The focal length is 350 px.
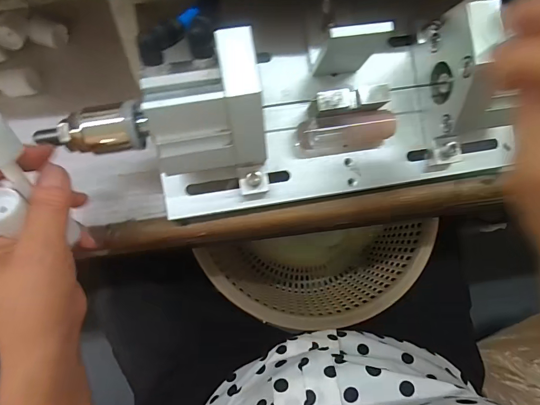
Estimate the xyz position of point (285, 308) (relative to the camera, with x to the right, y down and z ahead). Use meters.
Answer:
(0.020, 0.133, 0.440)

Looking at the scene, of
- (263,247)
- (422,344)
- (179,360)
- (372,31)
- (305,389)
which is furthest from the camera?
(263,247)

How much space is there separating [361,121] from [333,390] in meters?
0.199

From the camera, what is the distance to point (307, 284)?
53.1cm

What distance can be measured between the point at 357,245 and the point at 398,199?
0.298 meters

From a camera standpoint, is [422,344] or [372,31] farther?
[422,344]

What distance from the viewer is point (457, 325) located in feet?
1.537

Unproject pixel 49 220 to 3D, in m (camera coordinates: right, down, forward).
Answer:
(-0.114, 0.009, 0.183)

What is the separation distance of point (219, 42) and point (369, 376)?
250mm

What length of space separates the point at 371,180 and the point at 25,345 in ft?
0.781

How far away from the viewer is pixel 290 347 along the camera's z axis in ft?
1.092

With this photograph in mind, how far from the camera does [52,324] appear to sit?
181 mm

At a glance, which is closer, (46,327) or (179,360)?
(46,327)

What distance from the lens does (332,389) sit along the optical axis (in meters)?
0.259

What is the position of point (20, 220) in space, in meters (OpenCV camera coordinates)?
(-0.127, 0.009, 0.179)

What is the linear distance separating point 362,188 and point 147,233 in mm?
167

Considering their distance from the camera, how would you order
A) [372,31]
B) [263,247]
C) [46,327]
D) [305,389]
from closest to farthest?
[46,327] < [372,31] < [305,389] < [263,247]

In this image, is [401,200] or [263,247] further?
[263,247]

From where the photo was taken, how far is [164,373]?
1.244ft

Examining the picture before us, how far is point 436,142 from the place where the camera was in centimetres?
26.0

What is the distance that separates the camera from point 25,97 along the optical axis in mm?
288

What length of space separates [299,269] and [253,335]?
14.7 centimetres

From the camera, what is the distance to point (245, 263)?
53.3 centimetres
